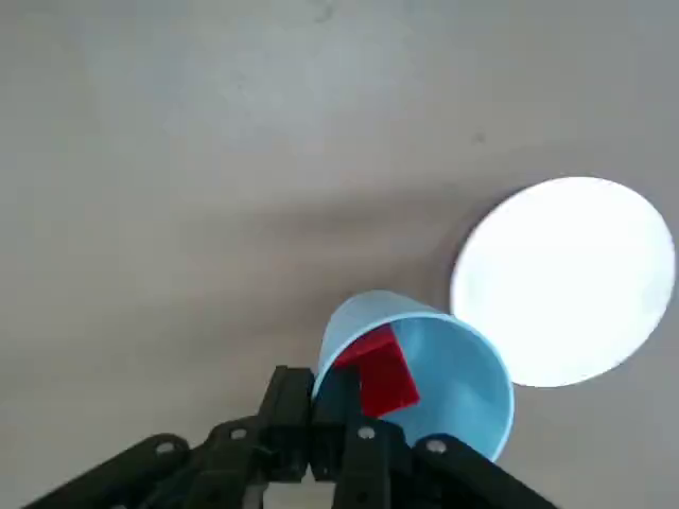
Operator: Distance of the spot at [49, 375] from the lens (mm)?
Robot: 363 millimetres.
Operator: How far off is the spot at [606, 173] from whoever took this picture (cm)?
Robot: 32.7 centimetres.
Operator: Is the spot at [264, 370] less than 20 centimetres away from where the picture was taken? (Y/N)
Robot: N.
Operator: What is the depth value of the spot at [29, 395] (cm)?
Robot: 36.8 centimetres.
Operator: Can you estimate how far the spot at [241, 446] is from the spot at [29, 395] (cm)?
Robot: 38.2 centimetres.
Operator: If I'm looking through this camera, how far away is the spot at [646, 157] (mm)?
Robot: 324 millimetres.
